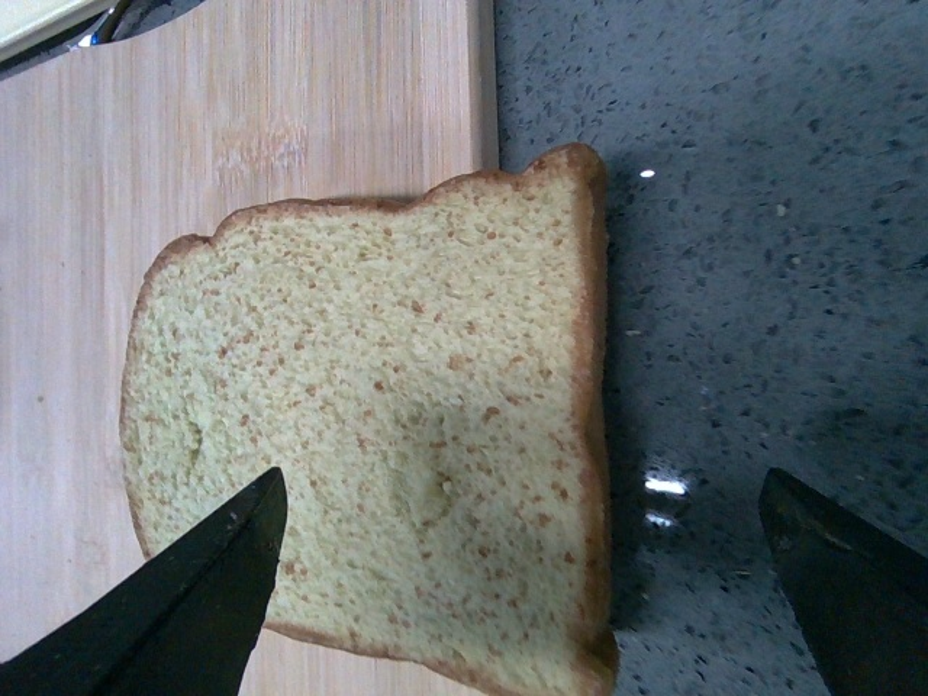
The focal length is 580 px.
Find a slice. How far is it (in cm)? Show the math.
Location: (395, 354)
Edge pixels: (360, 202), (371, 655)
Apparent size = √((371 - 360)² + (655 - 202)²) = 453 px
Physical size ≈ 10.4 cm
Depth = focal length · physical size / apparent size = 580 · 10.4 / 453 = 13.3 cm
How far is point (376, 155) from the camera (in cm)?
15.6
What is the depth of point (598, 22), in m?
0.146
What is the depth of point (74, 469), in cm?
21.3
